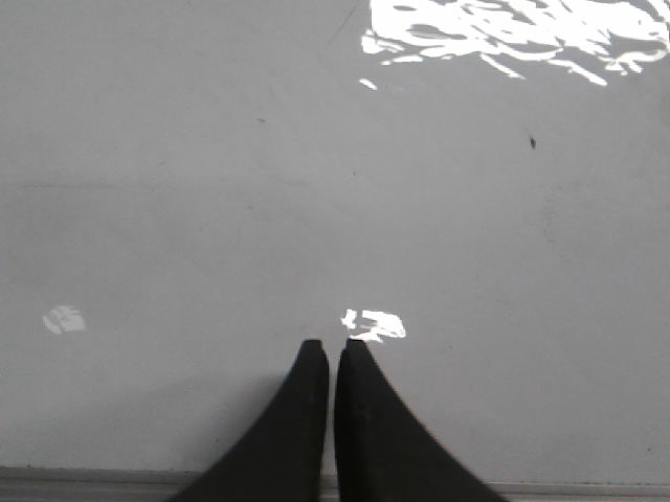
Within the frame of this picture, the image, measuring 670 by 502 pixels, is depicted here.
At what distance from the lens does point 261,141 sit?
152 millimetres

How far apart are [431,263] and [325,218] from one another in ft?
0.112

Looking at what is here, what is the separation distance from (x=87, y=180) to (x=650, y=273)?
0.550 ft

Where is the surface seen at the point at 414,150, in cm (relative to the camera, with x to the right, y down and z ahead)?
(2.4, -2.3, 15.5)

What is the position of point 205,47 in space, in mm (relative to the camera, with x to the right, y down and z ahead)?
(-39, -53, 153)

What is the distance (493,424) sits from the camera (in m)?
0.145

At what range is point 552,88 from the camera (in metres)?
0.159

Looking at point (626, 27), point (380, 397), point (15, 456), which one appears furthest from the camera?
point (626, 27)

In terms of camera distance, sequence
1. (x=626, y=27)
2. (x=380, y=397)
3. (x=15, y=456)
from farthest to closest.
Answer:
1. (x=626, y=27)
2. (x=15, y=456)
3. (x=380, y=397)

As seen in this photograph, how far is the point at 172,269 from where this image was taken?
144mm

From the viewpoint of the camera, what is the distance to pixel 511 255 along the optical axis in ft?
0.506

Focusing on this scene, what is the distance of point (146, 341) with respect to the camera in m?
0.140

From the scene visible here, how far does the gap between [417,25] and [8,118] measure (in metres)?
0.122

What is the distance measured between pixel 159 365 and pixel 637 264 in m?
0.142

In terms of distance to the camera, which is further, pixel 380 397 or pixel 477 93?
pixel 477 93

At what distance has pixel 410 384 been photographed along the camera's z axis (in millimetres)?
145

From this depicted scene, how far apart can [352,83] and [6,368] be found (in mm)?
124

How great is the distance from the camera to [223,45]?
153 mm

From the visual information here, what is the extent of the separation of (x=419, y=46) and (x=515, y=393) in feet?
0.349

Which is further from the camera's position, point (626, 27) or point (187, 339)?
point (626, 27)

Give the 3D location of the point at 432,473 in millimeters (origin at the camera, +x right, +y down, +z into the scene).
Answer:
(12, 31, 64)

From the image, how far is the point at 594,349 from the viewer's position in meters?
0.152
